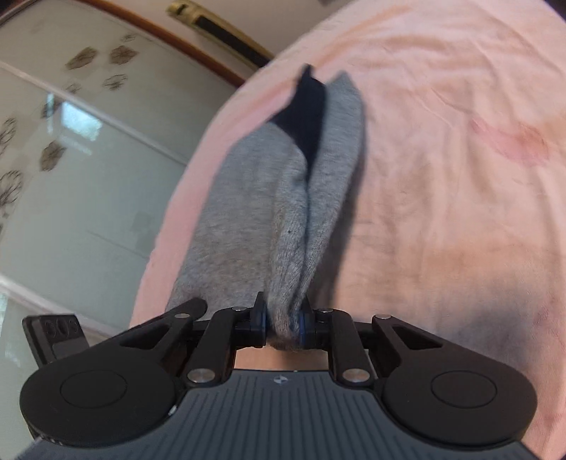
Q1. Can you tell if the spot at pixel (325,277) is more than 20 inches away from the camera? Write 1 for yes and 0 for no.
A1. 0

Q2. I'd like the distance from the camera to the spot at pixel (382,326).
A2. It's 8.2 centimeters away.

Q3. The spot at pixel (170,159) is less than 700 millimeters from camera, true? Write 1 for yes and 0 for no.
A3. 0

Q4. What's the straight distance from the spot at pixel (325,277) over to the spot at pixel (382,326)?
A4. The distance is about 9.6 centimeters.

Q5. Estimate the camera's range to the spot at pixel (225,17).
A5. Roughly 106.0 centimeters.

